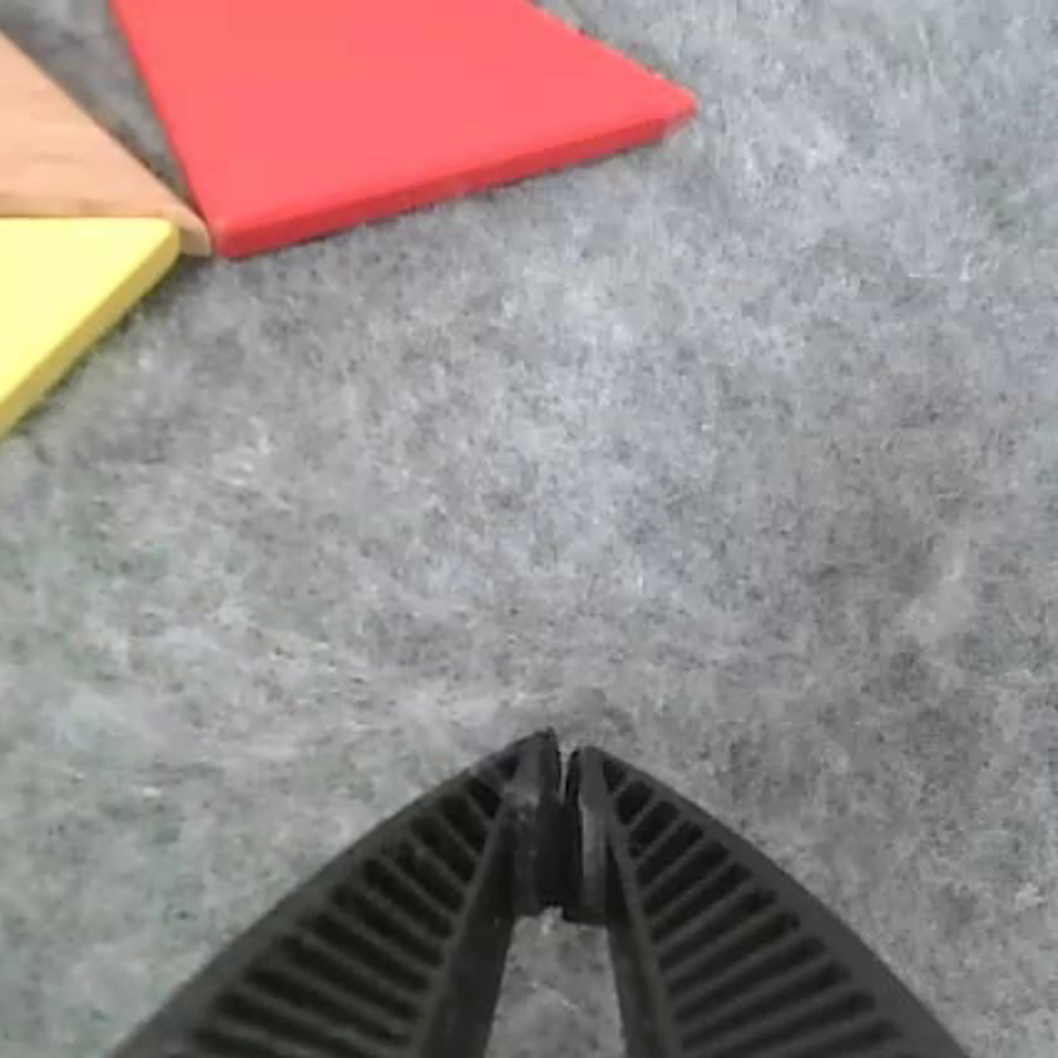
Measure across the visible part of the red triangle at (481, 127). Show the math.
Physical size ≈ 6.6 cm
Edges: (166, 127), (668, 127)
Size in pixels = 668 − 166 = 502 px
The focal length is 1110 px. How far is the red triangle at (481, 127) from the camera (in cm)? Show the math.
Distance from the camera = focal length × physical size ÷ size in pixels = 1110 × 6.6 ÷ 502 = 14.6 cm
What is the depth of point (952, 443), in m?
0.171
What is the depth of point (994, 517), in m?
0.171
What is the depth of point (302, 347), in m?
0.143
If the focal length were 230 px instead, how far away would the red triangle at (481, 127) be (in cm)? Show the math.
Distance from the camera = focal length × physical size ÷ size in pixels = 230 × 6.6 ÷ 502 = 3.0 cm
